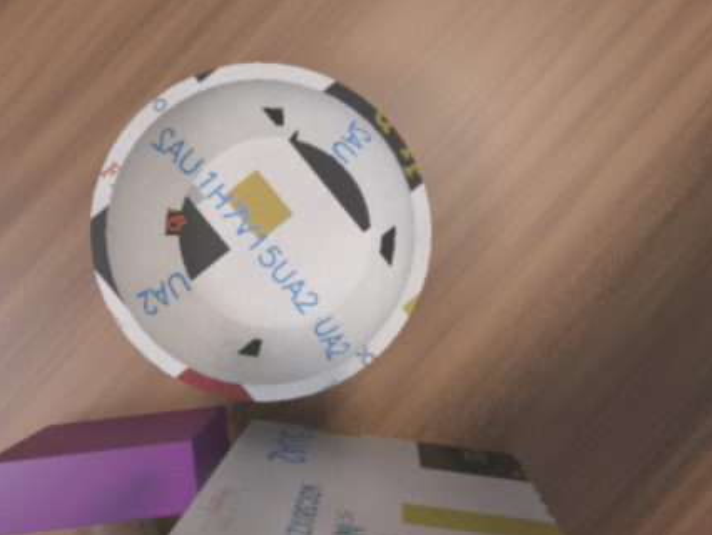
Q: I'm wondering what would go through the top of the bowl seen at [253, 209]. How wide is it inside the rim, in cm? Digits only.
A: 9.7
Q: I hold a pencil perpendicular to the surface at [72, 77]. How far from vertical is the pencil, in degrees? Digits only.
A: 0
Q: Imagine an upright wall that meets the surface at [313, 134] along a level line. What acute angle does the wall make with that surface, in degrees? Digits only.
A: 38
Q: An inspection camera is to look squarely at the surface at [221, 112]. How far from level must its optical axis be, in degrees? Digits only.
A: 29
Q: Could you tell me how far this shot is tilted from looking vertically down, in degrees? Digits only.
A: 3
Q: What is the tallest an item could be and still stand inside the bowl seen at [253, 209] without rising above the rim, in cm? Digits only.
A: 2.9
